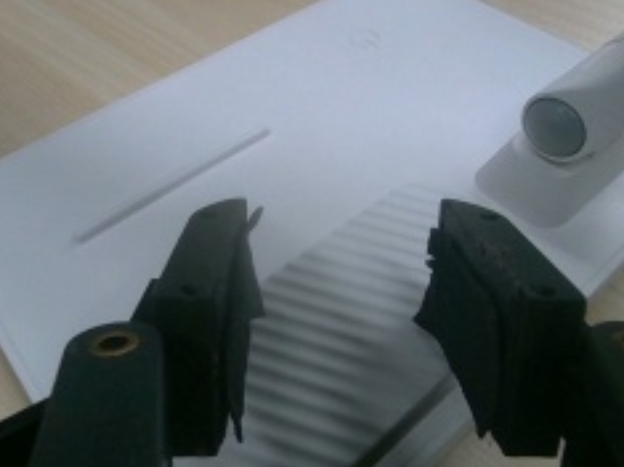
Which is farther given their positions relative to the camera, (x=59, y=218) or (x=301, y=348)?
(x=59, y=218)

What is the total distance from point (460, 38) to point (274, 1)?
75mm

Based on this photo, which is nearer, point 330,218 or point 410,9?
point 330,218

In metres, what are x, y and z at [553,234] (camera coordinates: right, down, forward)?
(0.052, 0.000, 0.127)

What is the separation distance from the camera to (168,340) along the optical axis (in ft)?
0.228

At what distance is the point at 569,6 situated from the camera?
212mm

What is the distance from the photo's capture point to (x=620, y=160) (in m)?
0.136

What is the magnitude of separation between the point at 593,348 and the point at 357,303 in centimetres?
5.0

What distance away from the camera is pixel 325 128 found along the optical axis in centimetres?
15.0

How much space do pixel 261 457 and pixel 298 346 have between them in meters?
0.022

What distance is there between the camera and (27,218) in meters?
0.134

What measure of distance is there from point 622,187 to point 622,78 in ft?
0.154

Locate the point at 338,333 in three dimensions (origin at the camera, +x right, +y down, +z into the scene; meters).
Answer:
(0.005, 0.019, 0.115)

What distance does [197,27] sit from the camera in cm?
20.1

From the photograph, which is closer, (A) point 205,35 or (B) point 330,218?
(B) point 330,218

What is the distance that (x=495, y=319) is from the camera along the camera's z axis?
7.3 centimetres

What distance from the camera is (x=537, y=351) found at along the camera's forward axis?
0.068 metres
